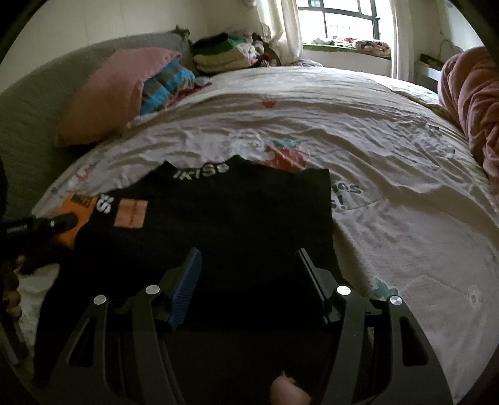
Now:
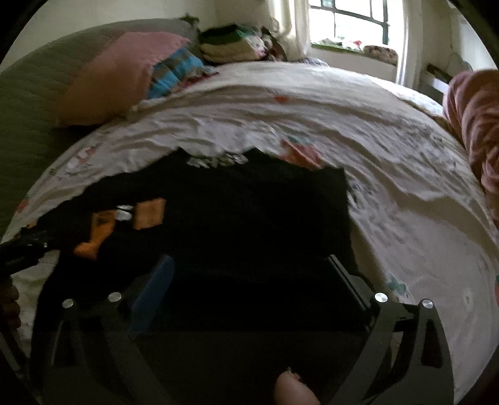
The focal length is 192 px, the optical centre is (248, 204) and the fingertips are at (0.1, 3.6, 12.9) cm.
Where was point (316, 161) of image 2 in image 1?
[300, 163]
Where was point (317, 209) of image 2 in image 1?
[296, 213]
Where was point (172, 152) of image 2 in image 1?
[159, 166]
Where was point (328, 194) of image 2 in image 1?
[310, 197]
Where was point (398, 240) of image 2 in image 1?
[390, 240]
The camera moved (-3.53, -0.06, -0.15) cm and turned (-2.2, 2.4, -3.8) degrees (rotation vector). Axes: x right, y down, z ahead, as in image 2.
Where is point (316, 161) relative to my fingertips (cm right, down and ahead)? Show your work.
Match in image 1: (300, 163)
Lens distortion: too large to triangulate
Depth ≈ 28.6 cm
Right of the camera ≈ 10.8 cm
Down from the camera ≈ -6.9 cm
From the fingertips = (right, down, depth) − fingertips = (10.8, -6.9, 28.6) − (0.1, 3.6, 12.9) = (10.7, -10.5, 15.7) cm
Would closing now pinch that exact spot? no
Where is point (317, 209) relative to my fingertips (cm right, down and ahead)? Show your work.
Match in image 1: (296, 213)
Lens distortion: too large to triangulate
Depth ≈ 20.1 cm
Right of the camera ≈ 7.6 cm
Down from the camera ≈ 0.5 cm
From the fingertips = (right, down, depth) − fingertips = (7.6, 0.5, 20.1) − (0.1, 3.6, 12.9) = (7.5, -3.1, 7.2) cm
Would closing now pinch that exact spot? no
